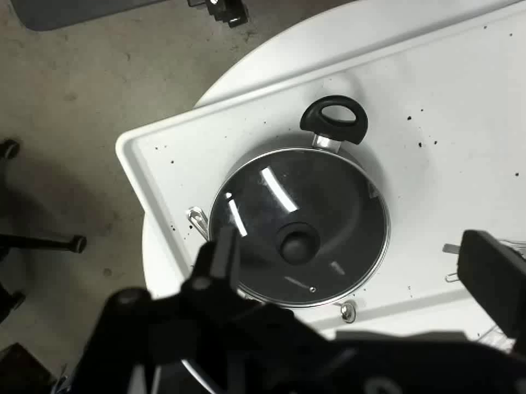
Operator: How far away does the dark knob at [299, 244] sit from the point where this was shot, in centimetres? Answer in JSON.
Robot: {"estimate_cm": 51}
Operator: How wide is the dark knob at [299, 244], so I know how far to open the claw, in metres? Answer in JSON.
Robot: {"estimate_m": 0.04}
